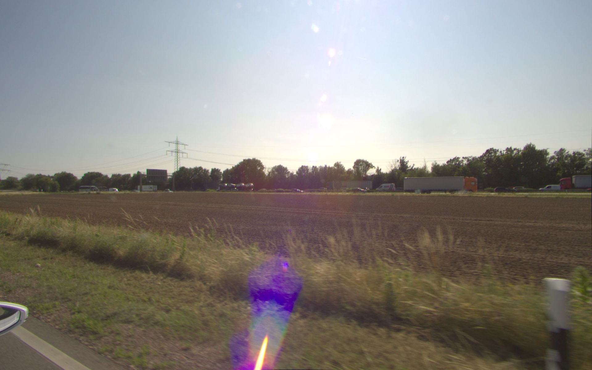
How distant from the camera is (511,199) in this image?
53.3 meters

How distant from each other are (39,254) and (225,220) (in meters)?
12.2

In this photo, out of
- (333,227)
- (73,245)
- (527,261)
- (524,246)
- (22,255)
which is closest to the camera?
(22,255)

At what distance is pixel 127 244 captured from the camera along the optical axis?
7.23m

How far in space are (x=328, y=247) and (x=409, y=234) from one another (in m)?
5.50

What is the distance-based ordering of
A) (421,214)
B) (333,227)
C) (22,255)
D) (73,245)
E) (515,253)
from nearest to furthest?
1. (22,255)
2. (73,245)
3. (515,253)
4. (333,227)
5. (421,214)

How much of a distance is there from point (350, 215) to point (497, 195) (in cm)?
5137

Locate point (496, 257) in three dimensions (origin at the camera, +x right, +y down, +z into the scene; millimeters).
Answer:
(6471, 2080, 9784)

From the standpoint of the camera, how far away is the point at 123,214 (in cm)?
2220

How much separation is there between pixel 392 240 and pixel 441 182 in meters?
69.1

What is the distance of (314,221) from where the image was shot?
64.4 feet

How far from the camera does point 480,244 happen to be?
39.8 ft

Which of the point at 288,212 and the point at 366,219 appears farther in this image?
the point at 288,212

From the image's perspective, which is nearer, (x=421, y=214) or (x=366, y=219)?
(x=366, y=219)

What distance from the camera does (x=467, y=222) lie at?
65.6 ft

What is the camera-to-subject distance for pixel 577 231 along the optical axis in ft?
53.4

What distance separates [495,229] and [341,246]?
36.1 feet

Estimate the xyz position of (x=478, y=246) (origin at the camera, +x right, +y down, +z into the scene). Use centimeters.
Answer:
(706, 209, 1177)

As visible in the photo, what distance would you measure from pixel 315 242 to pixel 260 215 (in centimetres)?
1116

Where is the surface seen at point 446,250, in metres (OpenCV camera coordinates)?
(5.38, 2.07, 10.82)

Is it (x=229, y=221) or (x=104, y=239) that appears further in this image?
(x=229, y=221)

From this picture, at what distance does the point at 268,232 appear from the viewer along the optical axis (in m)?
14.7

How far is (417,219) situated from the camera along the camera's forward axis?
21950 millimetres
